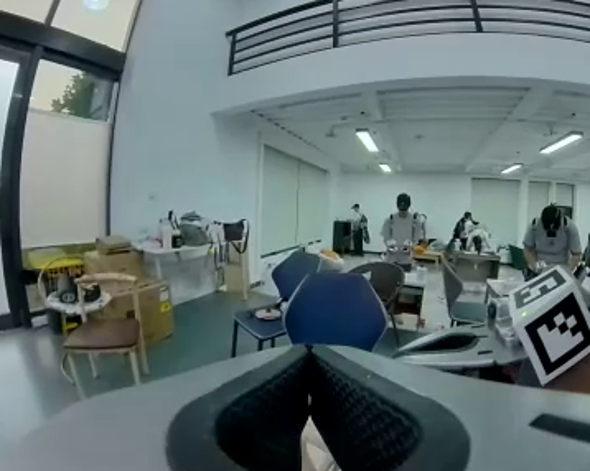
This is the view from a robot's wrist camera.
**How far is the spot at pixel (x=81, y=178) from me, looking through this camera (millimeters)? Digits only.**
2277

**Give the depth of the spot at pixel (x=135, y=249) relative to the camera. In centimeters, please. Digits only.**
234.6

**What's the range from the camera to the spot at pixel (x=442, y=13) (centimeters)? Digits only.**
208.7

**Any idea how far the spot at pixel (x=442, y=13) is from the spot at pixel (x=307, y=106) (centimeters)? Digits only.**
244.3

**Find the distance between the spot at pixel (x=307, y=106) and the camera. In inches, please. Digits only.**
153.3

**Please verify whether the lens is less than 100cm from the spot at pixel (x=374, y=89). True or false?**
false

